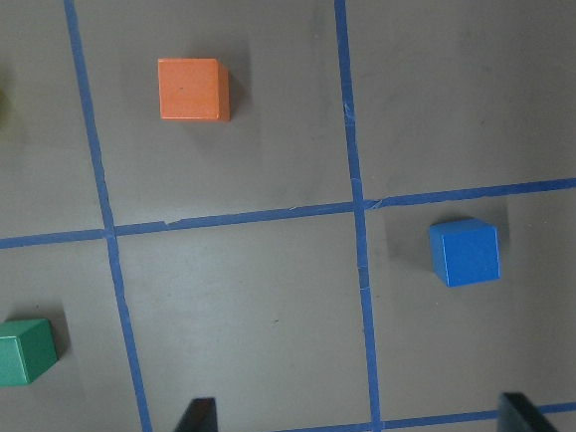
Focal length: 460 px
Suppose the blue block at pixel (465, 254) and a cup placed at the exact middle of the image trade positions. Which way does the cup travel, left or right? right
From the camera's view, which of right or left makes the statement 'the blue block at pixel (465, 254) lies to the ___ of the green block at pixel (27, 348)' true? right
